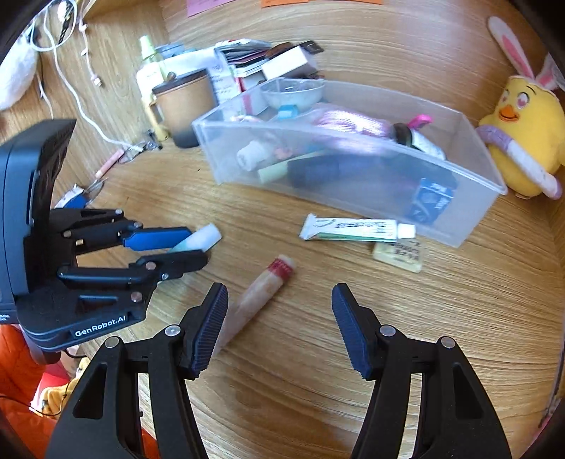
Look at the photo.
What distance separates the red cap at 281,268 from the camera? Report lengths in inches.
5.5 in.
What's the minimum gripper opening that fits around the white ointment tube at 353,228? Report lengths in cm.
1.6 cm.
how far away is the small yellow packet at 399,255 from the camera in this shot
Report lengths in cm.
13.6 cm.
